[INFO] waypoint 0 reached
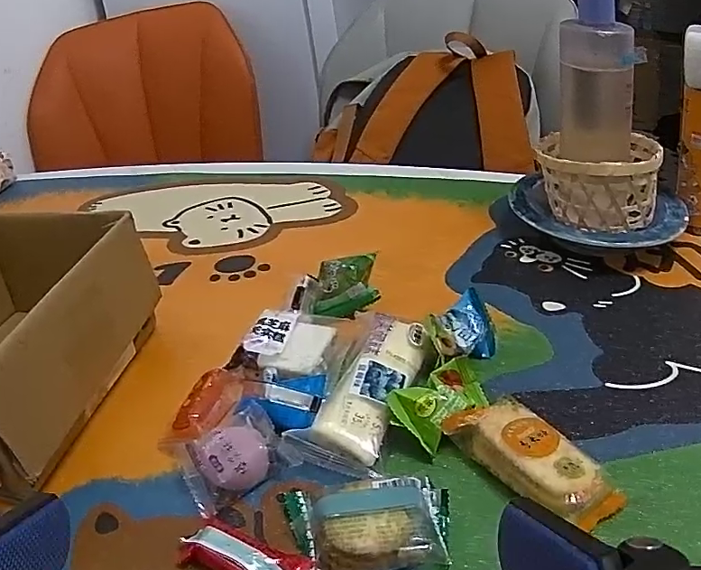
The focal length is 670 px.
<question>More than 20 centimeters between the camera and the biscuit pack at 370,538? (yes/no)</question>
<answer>Yes.</answer>
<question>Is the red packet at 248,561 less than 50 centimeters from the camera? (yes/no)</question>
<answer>Yes.</answer>
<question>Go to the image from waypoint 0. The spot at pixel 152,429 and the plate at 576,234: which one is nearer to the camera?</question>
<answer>spot at pixel 152,429</answer>
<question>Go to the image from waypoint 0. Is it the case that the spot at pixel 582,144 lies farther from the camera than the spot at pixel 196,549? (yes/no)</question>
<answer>Yes.</answer>
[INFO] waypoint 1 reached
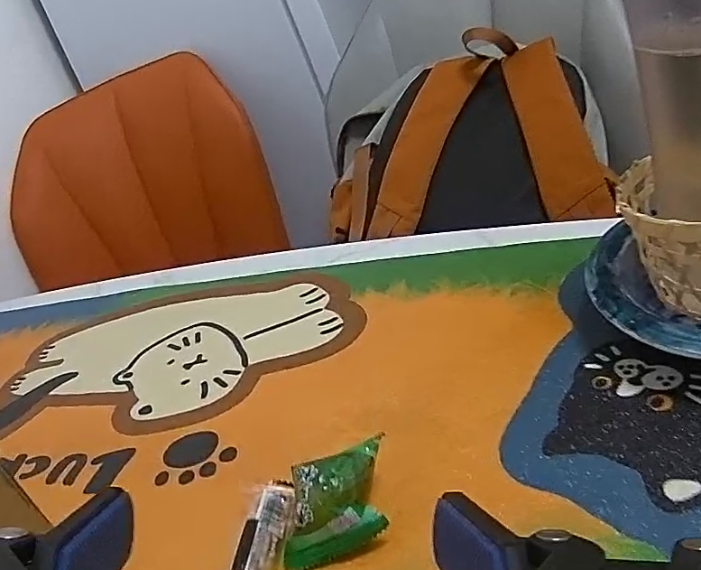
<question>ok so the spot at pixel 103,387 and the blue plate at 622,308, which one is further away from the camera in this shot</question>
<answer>spot at pixel 103,387</answer>
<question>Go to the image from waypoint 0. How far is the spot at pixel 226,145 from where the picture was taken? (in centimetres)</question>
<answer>130.9</answer>
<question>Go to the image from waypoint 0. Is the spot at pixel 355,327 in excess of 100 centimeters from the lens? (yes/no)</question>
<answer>No.</answer>
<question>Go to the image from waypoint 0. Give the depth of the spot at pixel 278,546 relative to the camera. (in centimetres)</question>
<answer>33.2</answer>
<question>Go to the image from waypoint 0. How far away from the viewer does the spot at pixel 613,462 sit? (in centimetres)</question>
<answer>35.7</answer>
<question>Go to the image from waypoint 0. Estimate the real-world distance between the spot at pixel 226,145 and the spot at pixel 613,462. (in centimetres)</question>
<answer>109.7</answer>
